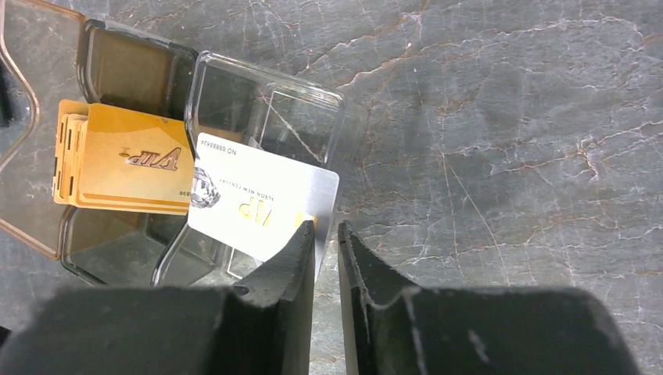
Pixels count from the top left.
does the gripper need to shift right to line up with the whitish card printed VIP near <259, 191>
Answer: no
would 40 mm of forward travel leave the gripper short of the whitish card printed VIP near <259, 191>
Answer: no
